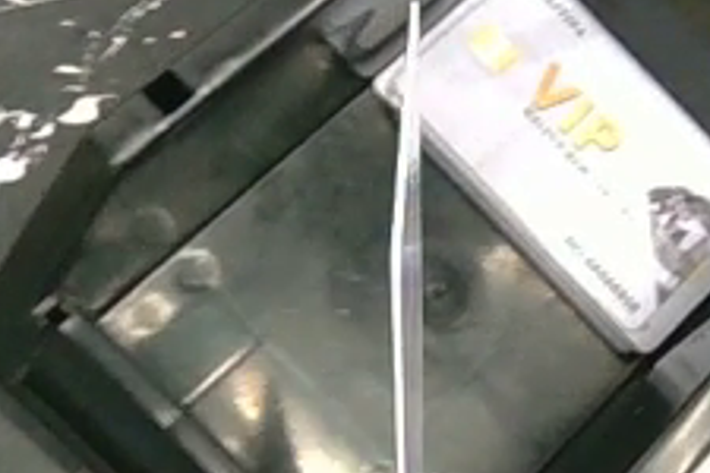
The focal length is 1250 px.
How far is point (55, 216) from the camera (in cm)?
22.7
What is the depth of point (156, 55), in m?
0.303
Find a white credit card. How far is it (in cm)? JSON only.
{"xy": [553, 127], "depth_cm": 31.1}
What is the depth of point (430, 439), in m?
0.298
